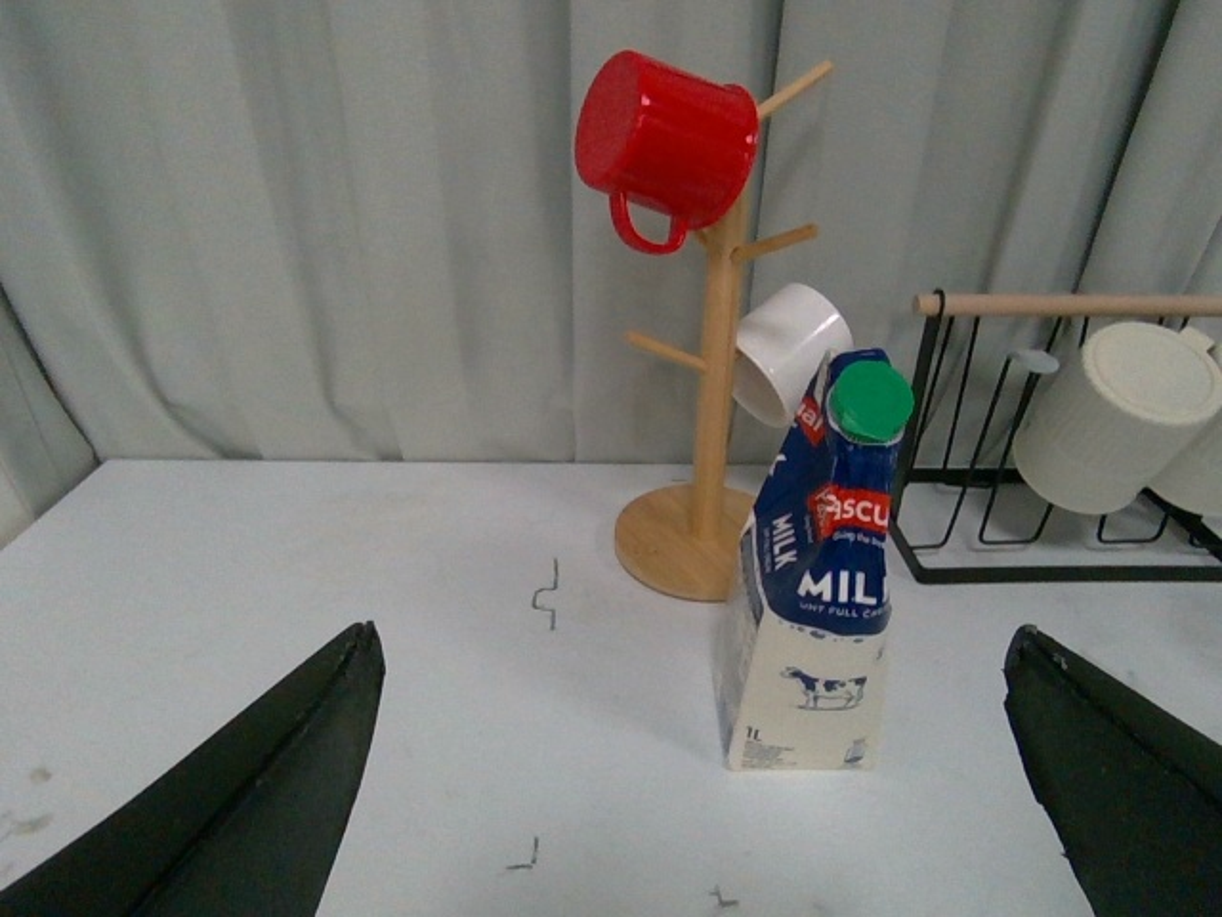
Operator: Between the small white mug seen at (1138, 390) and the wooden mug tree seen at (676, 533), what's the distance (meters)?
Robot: 0.283
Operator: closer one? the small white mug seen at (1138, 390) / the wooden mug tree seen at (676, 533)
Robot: small white mug
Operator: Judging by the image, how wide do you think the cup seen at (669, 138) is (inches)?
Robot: 3.4
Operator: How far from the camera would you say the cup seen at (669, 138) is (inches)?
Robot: 13.9
